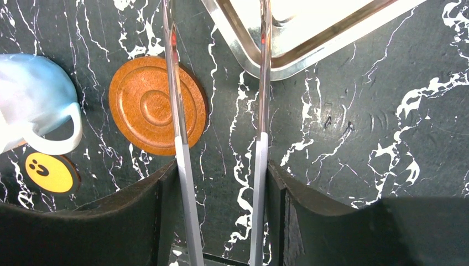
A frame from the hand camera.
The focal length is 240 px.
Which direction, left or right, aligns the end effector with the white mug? Left, that's it.
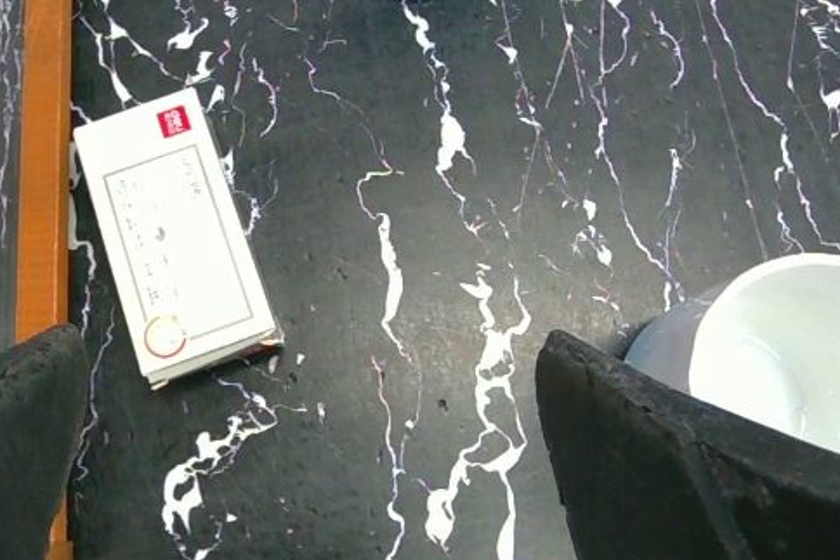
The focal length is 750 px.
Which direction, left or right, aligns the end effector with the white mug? Right, that's it.
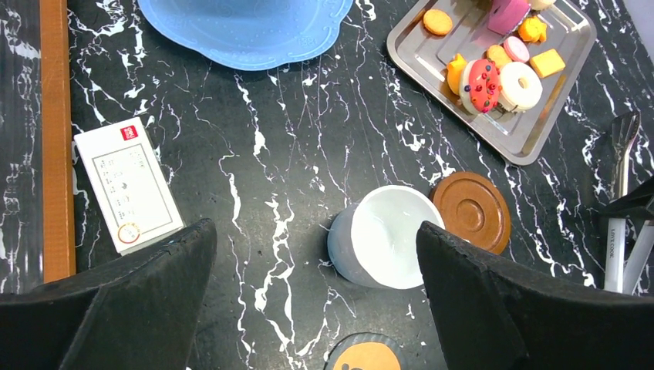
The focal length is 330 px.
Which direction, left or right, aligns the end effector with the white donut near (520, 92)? Right, that's it.
